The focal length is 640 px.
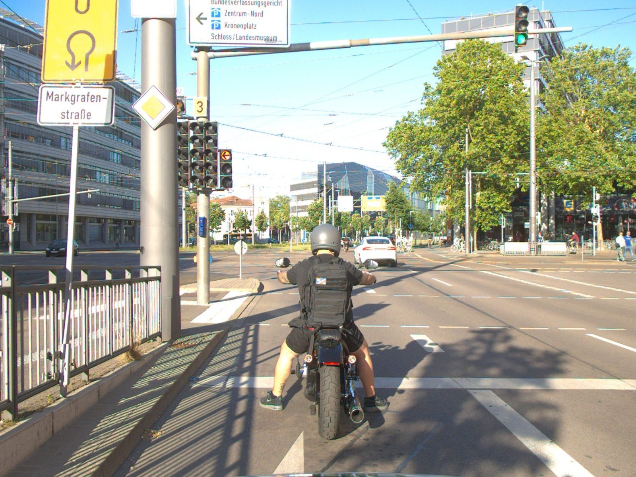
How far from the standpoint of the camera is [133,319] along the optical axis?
6844mm

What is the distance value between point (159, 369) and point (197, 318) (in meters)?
4.79

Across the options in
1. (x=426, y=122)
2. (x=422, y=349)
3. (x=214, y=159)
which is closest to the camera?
(x=422, y=349)

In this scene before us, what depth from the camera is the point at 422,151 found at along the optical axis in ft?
205

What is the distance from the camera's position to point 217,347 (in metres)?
8.80

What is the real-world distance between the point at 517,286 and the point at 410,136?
46.3 metres

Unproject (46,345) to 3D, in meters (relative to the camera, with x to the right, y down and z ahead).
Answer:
(-2.02, 0.76, 4.80)

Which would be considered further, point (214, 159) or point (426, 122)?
point (426, 122)

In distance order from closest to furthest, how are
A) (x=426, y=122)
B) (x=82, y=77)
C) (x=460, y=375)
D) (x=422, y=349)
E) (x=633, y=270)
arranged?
(x=82, y=77), (x=460, y=375), (x=422, y=349), (x=633, y=270), (x=426, y=122)

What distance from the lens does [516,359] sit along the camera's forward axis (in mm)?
8118

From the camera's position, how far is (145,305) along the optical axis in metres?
7.60

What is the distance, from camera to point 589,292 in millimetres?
18257

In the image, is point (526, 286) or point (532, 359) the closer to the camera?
point (532, 359)

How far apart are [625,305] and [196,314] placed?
10116 millimetres

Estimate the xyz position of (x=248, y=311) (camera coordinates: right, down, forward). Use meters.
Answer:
(-1.39, 1.39, 12.83)

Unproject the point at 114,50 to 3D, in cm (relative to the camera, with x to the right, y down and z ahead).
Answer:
(-166, -146, 524)

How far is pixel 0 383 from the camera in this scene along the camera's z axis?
4026 mm

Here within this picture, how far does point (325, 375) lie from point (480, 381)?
2787mm

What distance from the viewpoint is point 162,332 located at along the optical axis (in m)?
8.32

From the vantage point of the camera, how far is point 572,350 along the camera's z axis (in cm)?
891

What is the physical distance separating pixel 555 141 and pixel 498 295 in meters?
50.4

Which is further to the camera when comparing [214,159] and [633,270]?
[633,270]

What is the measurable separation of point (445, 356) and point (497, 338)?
73.3 inches
